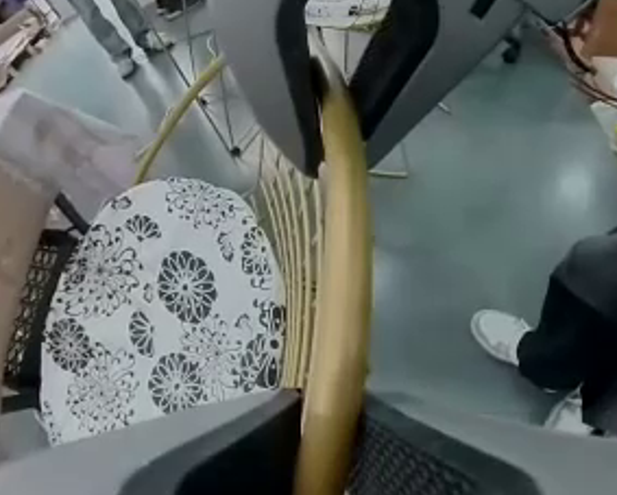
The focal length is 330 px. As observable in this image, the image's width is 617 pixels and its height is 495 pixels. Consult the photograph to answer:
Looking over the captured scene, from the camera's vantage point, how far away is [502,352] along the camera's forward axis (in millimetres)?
660

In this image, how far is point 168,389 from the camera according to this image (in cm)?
36.8

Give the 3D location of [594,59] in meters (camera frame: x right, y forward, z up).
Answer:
(1.210, 0.992, 0.787)

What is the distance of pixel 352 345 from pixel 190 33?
2241mm

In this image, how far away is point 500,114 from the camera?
38.15 inches

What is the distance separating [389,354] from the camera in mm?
760

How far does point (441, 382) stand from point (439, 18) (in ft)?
2.550

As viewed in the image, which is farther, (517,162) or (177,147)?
(177,147)

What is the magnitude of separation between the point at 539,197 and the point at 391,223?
45.2 centimetres

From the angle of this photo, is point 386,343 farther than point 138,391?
Yes

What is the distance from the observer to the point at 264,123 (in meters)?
0.117

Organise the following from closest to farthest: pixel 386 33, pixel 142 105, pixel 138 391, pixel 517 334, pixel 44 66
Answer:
pixel 386 33
pixel 138 391
pixel 517 334
pixel 142 105
pixel 44 66

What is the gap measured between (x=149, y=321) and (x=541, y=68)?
1508 mm

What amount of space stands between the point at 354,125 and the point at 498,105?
1.169m

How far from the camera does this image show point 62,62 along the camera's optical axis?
2193 mm

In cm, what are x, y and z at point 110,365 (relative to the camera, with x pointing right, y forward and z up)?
(-26.5, 39.7, -15.9)

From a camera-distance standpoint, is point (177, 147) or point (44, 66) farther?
point (44, 66)

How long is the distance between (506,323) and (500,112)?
734 millimetres

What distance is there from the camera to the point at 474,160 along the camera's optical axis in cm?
92.1

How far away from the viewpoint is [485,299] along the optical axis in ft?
2.484

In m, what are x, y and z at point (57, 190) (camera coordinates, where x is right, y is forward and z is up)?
(-0.461, 0.522, 0.099)

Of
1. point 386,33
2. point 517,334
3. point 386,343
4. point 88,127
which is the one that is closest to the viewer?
point 386,33

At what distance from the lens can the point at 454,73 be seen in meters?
0.102
